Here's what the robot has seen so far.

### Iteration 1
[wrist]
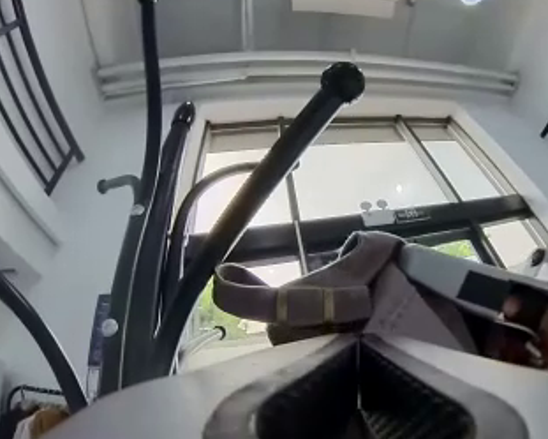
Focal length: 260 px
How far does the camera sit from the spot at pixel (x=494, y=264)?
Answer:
Approx. 1.79 m.
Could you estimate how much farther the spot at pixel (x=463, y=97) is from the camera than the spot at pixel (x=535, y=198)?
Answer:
Approx. 1.13 m.

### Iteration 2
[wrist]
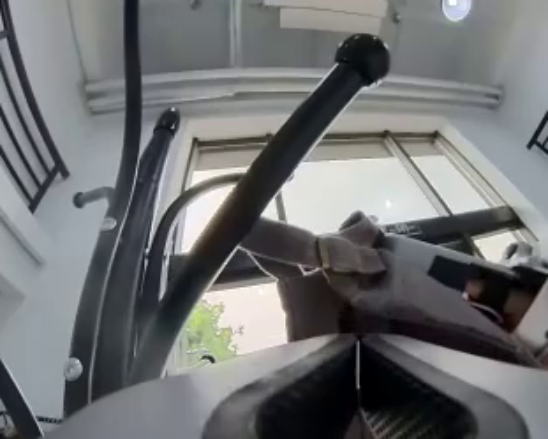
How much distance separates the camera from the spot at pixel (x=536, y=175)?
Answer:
Approx. 2.30 m.
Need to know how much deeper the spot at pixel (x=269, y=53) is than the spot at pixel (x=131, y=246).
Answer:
Approx. 3.20 m.
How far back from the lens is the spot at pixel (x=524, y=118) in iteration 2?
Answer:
Approx. 2.80 m.
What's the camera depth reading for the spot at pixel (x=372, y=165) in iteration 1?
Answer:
Approx. 2.82 m.
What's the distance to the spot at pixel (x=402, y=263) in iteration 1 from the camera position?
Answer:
Approx. 0.16 m.
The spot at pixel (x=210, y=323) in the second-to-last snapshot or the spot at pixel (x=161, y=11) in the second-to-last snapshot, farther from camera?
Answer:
The spot at pixel (x=161, y=11) in the second-to-last snapshot.
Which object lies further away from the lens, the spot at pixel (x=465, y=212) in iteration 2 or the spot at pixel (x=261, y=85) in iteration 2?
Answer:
The spot at pixel (x=261, y=85) in iteration 2.
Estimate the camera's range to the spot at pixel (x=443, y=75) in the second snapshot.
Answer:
Approx. 3.51 m.
